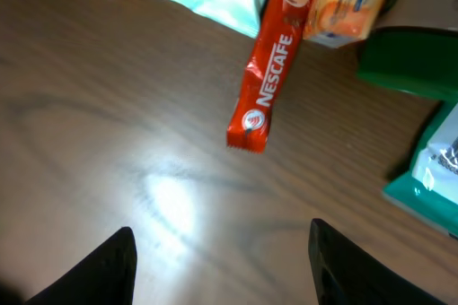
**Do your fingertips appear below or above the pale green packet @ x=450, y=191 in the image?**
below

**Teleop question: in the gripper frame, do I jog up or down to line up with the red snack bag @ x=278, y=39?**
up

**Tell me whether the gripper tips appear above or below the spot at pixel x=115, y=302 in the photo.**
above

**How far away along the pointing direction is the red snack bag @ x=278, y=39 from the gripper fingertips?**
about 4.8 in

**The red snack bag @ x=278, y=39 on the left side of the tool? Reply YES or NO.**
NO

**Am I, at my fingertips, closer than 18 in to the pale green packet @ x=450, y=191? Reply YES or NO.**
YES

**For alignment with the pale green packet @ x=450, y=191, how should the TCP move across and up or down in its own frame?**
right 6.1 in, down 1.5 in

